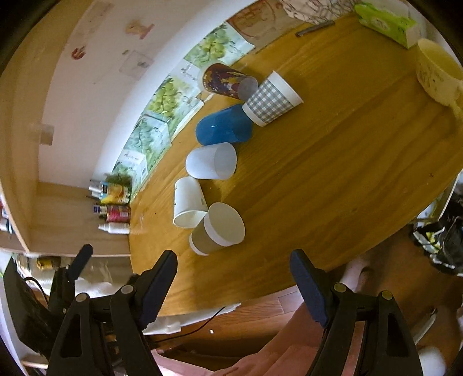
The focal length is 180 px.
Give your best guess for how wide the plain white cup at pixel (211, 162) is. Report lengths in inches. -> 2.4 in
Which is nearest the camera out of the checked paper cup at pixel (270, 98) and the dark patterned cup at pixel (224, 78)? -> the checked paper cup
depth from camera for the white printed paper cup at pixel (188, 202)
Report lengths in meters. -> 0.314 m
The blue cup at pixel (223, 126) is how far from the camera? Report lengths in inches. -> 11.1 in
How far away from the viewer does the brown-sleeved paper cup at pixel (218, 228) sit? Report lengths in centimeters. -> 26.2 cm
